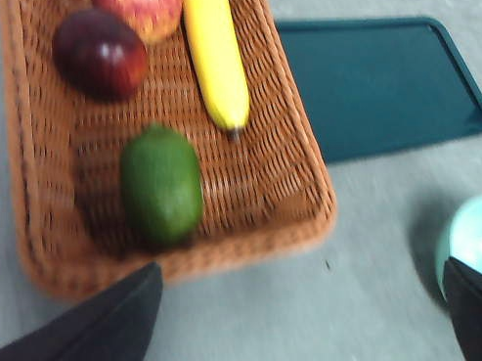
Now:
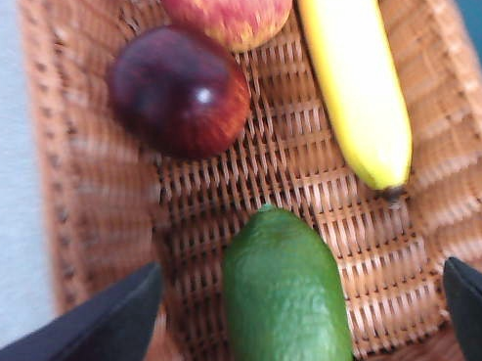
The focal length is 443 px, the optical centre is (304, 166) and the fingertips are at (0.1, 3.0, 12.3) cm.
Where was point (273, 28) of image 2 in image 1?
[166, 28]
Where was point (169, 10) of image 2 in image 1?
[99, 4]
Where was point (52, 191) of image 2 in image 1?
[14, 90]
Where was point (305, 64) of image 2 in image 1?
[186, 59]
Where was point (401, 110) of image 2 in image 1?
[243, 80]
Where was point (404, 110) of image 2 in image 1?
[245, 84]
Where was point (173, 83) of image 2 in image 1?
[101, 38]
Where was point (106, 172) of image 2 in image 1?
[45, 94]
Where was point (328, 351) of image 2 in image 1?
[186, 197]
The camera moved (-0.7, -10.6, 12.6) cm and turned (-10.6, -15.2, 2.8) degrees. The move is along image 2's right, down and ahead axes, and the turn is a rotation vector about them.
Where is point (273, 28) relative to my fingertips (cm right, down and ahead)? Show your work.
Same point in image 1: (166, 28)
Lens distortion: small
Without the rotation = (166, 28) rotated by (10.6, 15.2, -2.8) degrees = (274, -55)
Parallax in y = -55 − 28 = -83 px
Pixels from centre = -55 − 166 = -221 px
Depth = (focal length × move down − pixels from centre × move ahead) / parallax = (443 × (-10.6) − (-221) × 12.6) / (-83) = (-4695.8 − (-2784.6)) / (-83) = -1911.2 / (-83) = 23.0 cm
Right of the camera = (x − centre x) × depth / focal length = (273 − 304) × 23.0 / 443 = -1.6 cm
Down from the camera = (y − centre y) × depth / focal length = (28 − 166) × 23.0 / 443 = -7.2 cm
From the fingertips = (right, down, depth) − fingertips = (-1.6, -7.2, 23.0) − (0.1, 3.0, 12.3) = (-1.7, -10.2, 10.7) cm
Would the fingertips close on that exact spot? no
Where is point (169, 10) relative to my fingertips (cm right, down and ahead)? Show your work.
Same point in image 1: (99, 4)
Lens distortion: small
Without the rotation = (99, 4) rotated by (10.6, 15.2, -2.8) degrees = (209, -70)
Parallax in y = -70 − 10 = -80 px
Pixels from centre = -70 − 166 = -236 px
Depth = (focal length × move down − pixels from centre × move ahead) / parallax = (443 × (-10.6) − (-236) × 12.6) / (-80) = (-4695.8 − (-2973.6)) / (-80) = -1722.2 / (-80) = 21.5 cm
Right of the camera = (x − centre x) × depth / focal length = (169 − 304) × 21.5 / 443 = -6.6 cm
Down from the camera = (y − centre y) × depth / focal length = (10 − 166) × 21.5 / 443 = -7.6 cm
From the fingertips = (right, down, depth) − fingertips = (-6.6, -7.6, 21.5) − (0.1, 3.0, 12.3) = (-6.7, -10.6, 9.2) cm
Would the fingertips close on that exact spot? no
